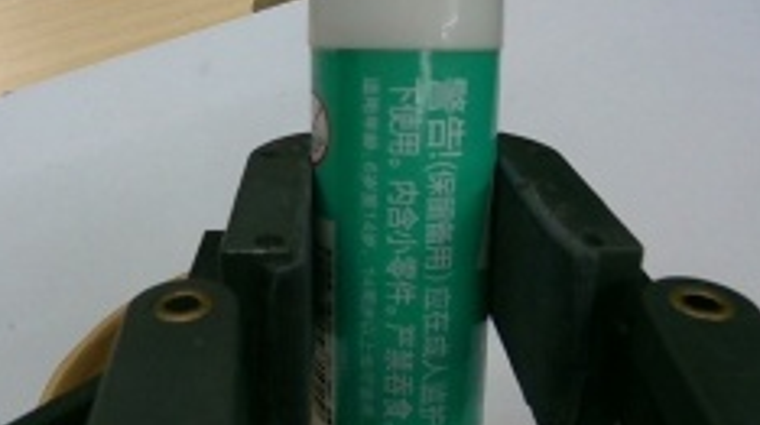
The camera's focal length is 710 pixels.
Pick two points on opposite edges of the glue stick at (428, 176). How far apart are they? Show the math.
Physical size ≈ 2.1 cm
Endpoints: (316, 176), (492, 176)
Size in the image = 492 - 316 = 176 px
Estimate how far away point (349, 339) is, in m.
0.084
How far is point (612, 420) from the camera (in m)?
0.071
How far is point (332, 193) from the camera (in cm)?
8.6
